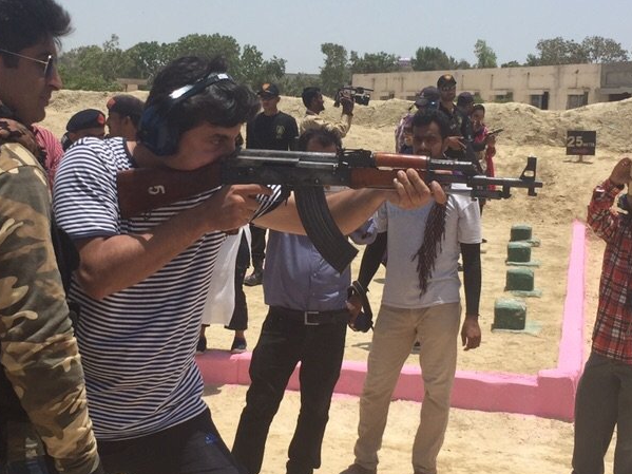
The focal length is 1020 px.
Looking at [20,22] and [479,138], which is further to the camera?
[479,138]

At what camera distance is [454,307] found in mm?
5815

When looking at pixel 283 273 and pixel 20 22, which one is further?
pixel 283 273

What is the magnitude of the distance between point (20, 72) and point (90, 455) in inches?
36.3

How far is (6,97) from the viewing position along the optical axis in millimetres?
2393

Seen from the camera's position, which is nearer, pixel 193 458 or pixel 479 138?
pixel 193 458

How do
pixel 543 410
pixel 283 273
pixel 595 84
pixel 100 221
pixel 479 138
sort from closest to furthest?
pixel 100 221
pixel 283 273
pixel 543 410
pixel 479 138
pixel 595 84

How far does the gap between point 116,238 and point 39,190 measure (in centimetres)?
52

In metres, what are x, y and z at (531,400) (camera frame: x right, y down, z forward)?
(1.56, 1.18, 7.61)

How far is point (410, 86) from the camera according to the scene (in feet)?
182

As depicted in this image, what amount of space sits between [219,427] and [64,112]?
2548cm

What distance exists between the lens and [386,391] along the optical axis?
19.8ft

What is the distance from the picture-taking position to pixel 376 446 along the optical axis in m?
6.10

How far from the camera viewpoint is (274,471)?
6.16m

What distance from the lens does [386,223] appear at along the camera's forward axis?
5892 millimetres

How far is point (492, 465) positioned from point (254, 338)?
325cm

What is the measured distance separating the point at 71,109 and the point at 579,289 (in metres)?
23.0

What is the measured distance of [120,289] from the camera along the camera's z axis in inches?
104

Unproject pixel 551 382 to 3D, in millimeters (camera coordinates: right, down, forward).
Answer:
(1689, 1045, 7563)

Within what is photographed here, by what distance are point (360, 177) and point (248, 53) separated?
71461mm

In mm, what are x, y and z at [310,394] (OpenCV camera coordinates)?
(-33, 840, 5513)

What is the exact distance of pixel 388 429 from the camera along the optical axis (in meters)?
7.14

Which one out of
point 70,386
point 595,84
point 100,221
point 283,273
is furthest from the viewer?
point 595,84
